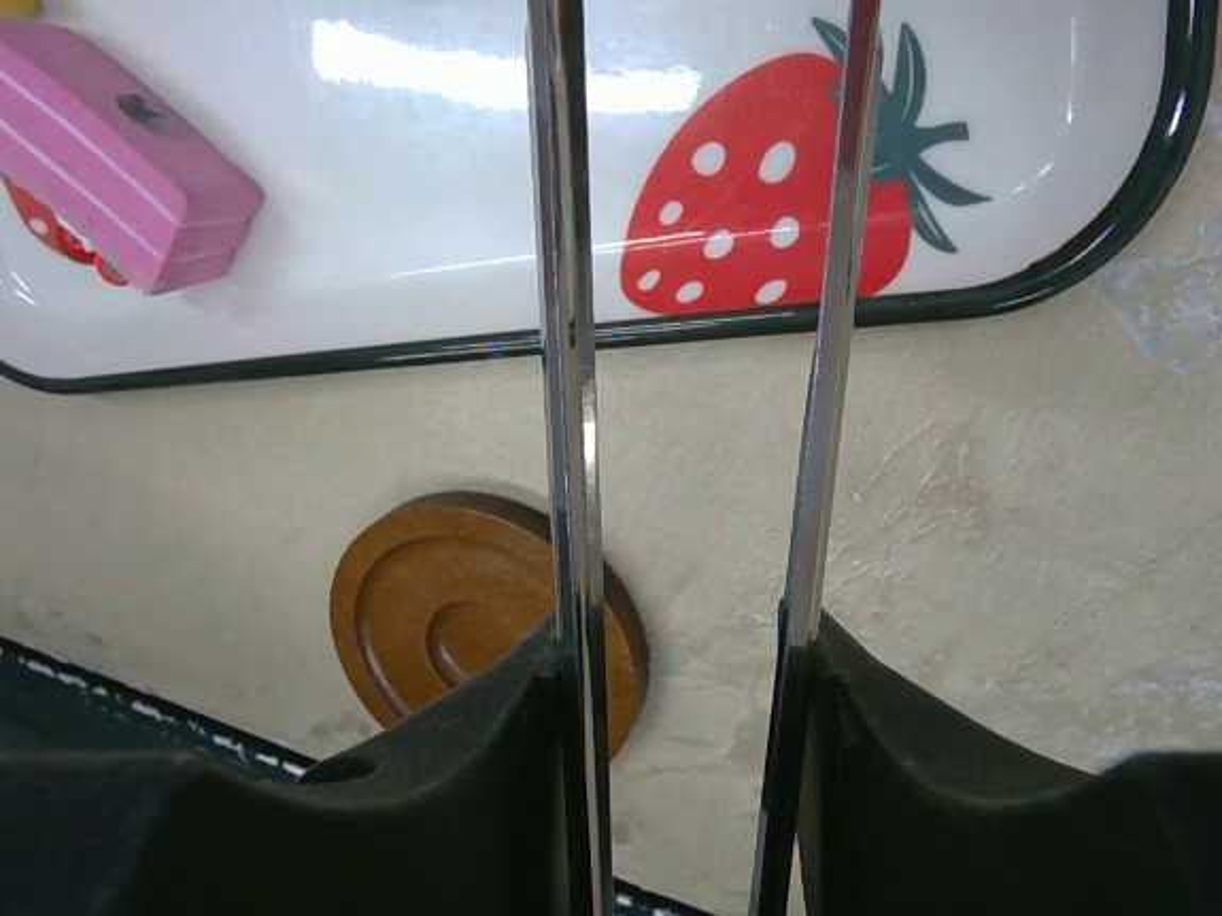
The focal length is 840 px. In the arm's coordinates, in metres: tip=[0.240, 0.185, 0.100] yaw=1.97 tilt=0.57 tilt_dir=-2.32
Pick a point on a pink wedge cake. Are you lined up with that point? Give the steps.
Pink wedge cake: pixel (92, 139)
Going straight down, the gripper lands at: (773, 460)
Offset right in the image ≈ -0.166 m
Offset up in the image ≈ 0.084 m
Image right, in the arm's axes = (cos(yaw), sin(yaw)) = (cos(1.97), sin(1.97)) = (-0.389, 0.921)
Image up, in the arm's axes = (-sin(yaw), cos(yaw)) = (-0.921, -0.389)
Move = offset right × image right + offset up × image up = -0.166 × (-0.389, 0.921) + 0.084 × (-0.921, -0.389) = (-0.013, -0.186) m
New position = tip + move = (0.240, 0.185) + (-0.013, -0.186) = (0.227, -0.001) m
Distance to move = √((-0.013)² + (-0.186)²) = 0.186 m
Lined up (within 0.02 m)? 0.186 ≥ 0.02, so no
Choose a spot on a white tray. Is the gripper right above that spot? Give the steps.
White tray: pixel (370, 111)
Going straight down, the gripper lands at: (773, 460)
Offset right in the image ≈ -0.106 m
Offset up in the image ≈ 0.090 m
Image right, in the arm's axes = (cos(yaw), sin(yaw)) = (cos(1.97), sin(1.97)) = (-0.389, 0.921)
Image up, in the arm's axes = (-sin(yaw), cos(yaw)) = (-0.921, -0.389)
Move = offset right × image right + offset up × image up = -0.106 × (-0.389, 0.921) + 0.090 × (-0.921, -0.389) = (-0.042, -0.133) m
New position = tip + move = (0.240, 0.185) + (-0.042, -0.133) = (0.198, 0.052) m
Distance to move = √((-0.042)² + (-0.133)²) = 0.139 m
Lined up (within 0.02 m)? 0.139 ≥ 0.02, so no
